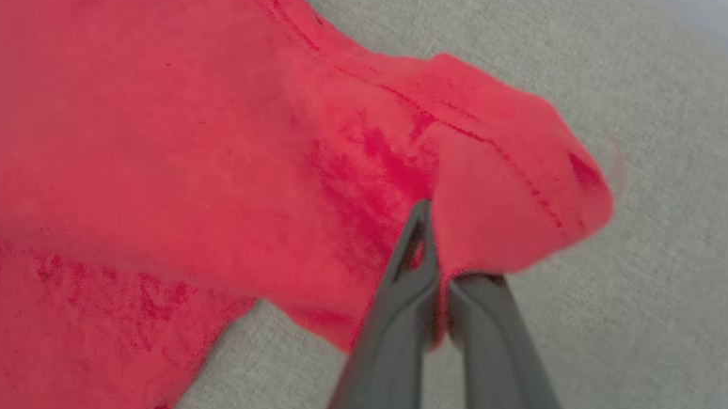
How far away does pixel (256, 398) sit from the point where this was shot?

194 millimetres.

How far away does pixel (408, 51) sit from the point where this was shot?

220 millimetres.

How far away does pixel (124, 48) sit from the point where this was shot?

216 millimetres.

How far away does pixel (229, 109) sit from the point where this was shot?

207 millimetres.

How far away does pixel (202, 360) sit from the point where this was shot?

197 millimetres.

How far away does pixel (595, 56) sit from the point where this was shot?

226 millimetres.

